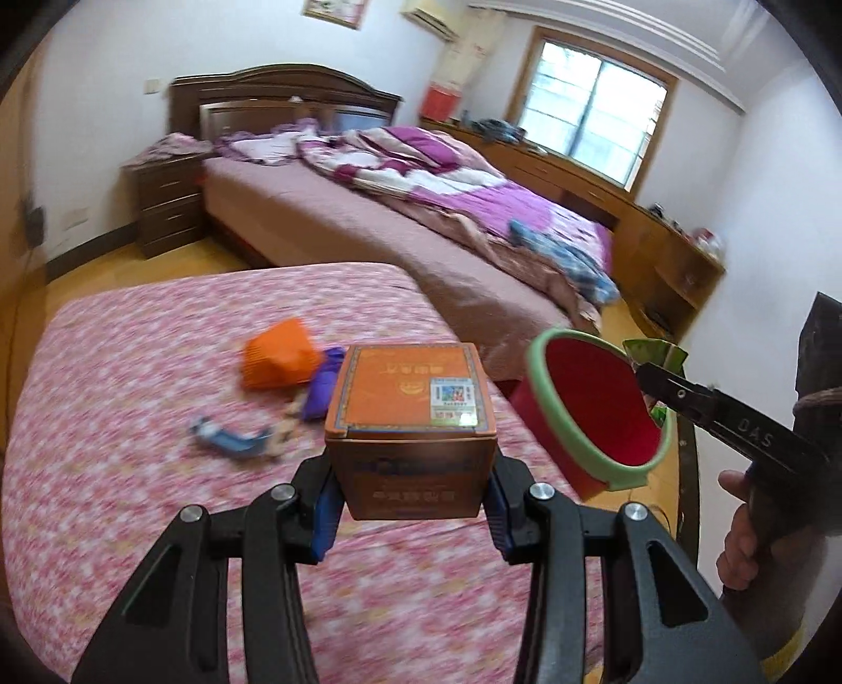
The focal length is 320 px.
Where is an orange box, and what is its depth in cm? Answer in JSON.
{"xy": [410, 431], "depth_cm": 8.1}
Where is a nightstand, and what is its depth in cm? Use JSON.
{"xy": [168, 188], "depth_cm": 112.9}
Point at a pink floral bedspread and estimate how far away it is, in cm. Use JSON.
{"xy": [404, 602], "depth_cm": 16.9}
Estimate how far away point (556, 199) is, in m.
2.58
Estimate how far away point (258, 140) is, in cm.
143.0
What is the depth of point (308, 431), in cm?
25.6
